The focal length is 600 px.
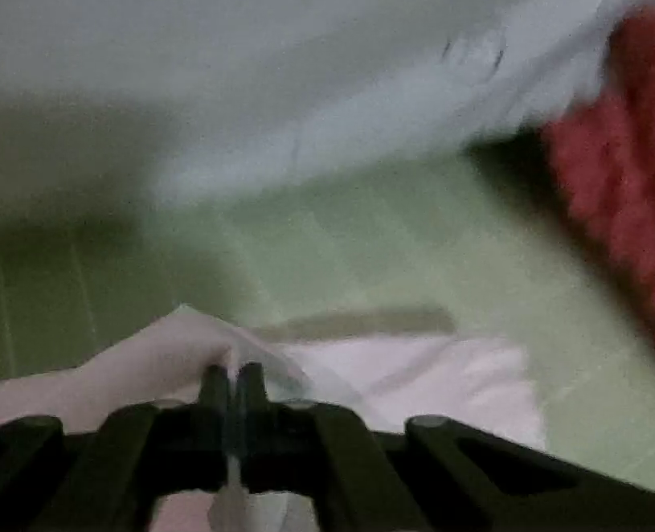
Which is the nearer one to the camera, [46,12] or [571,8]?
[46,12]

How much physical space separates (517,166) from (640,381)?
14.8 cm

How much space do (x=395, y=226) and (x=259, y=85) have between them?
11.6cm

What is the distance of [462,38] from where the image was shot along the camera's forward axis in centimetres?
24.0

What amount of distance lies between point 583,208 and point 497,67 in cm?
7.7

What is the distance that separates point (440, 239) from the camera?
289 mm

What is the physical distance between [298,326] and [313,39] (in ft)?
0.369

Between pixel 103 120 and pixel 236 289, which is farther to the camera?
pixel 236 289

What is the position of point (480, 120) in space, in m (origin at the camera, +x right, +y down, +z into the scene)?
(0.079, -0.072, 0.291)

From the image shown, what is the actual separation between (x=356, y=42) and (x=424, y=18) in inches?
1.25

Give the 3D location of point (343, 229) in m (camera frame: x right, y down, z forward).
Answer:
(0.008, -0.017, 0.286)

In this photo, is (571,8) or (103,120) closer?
(103,120)

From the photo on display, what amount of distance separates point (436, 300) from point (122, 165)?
5.64 inches

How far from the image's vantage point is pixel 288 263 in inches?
10.49

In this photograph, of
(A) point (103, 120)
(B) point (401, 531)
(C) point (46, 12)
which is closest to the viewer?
(B) point (401, 531)

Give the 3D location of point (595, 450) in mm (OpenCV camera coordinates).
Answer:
(106, 72, 210)

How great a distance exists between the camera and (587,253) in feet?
0.949

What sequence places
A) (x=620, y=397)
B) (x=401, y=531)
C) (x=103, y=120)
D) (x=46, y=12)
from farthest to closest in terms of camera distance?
(x=620, y=397) → (x=103, y=120) → (x=46, y=12) → (x=401, y=531)

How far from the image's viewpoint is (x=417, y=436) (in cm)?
8.7

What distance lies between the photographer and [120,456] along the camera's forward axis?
0.247ft

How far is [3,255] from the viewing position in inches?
9.80

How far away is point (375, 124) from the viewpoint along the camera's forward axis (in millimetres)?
260

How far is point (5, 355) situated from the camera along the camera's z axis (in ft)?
0.705
